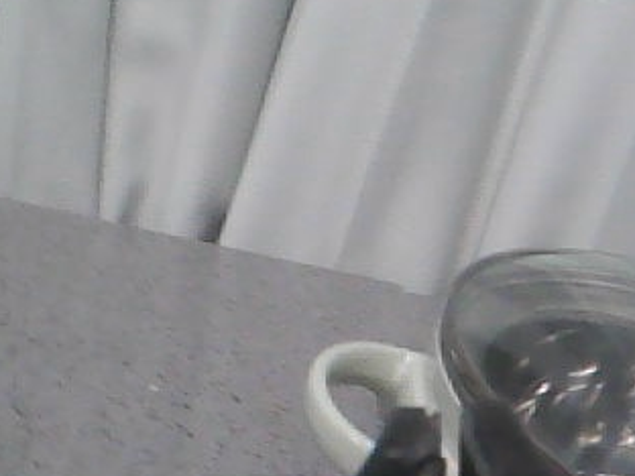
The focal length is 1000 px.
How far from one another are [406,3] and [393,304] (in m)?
0.20

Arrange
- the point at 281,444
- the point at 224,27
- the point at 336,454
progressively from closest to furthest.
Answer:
the point at 336,454
the point at 281,444
the point at 224,27

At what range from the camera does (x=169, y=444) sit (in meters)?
0.46

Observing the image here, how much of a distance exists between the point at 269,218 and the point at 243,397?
19.4 cm

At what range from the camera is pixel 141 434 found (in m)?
0.46

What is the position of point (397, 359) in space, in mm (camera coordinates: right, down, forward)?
(24, 37, 301)

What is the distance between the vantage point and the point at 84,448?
0.44 m

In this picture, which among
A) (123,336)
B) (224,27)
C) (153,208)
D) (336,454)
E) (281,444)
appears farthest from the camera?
(153,208)

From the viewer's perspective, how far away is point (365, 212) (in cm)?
68.2

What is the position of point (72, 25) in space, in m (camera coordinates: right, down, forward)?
(-0.143, -0.126, 0.622)

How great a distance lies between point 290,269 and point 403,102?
135 mm

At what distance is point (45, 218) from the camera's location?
65.0 cm

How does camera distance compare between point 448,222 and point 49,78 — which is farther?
point 448,222

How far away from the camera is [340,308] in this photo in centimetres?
64.1

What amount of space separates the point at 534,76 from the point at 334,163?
0.489ft

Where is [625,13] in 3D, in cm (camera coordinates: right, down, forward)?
(19.9, -14.6, 63.3)

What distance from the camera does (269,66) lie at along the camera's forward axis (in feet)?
2.14

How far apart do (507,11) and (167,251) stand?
26.7 cm

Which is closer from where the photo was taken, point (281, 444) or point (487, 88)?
point (281, 444)

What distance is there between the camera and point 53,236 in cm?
62.8

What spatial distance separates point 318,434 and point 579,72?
0.46 metres

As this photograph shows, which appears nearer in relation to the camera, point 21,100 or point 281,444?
point 281,444

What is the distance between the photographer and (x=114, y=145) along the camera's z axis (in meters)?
0.67
